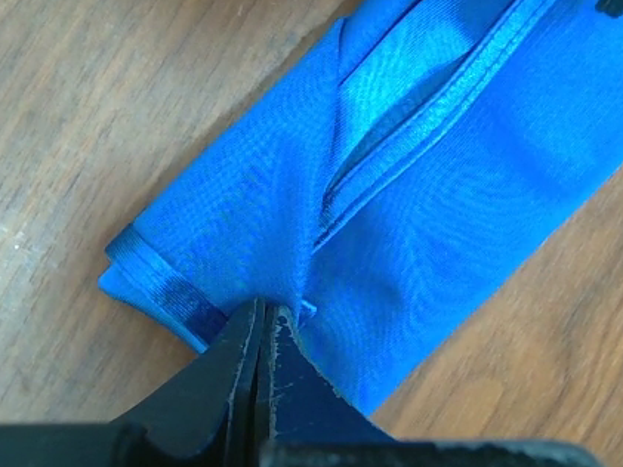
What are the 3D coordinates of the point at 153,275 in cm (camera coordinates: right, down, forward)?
(-3.9, 1.0, 14.1)

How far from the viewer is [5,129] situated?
0.450ft

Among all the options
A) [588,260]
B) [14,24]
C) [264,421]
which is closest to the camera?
[264,421]

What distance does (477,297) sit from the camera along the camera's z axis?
155 mm

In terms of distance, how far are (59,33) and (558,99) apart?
0.127 meters

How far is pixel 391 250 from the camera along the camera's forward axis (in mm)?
145

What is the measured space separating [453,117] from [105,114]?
0.286 feet

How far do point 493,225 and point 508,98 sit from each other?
3.3cm

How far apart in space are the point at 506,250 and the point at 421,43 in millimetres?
58

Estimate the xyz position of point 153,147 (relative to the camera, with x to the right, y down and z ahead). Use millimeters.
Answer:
(-40, -22, 145)

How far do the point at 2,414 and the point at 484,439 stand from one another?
13.7 cm

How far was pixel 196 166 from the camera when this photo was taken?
140mm

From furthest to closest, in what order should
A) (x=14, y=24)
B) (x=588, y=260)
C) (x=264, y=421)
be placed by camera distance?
(x=588, y=260)
(x=14, y=24)
(x=264, y=421)

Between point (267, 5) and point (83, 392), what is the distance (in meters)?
0.112

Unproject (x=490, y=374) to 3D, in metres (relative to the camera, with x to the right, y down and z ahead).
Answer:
(0.054, 0.043, 0.178)

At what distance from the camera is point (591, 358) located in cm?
18.5

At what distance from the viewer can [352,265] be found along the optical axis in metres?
0.147

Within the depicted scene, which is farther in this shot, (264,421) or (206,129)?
(206,129)

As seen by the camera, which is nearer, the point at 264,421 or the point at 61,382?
the point at 264,421

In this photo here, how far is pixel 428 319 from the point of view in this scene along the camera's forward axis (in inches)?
5.88

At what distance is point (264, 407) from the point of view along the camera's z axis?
8.2 cm

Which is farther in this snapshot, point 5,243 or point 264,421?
point 5,243

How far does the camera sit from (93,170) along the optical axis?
5.63 inches
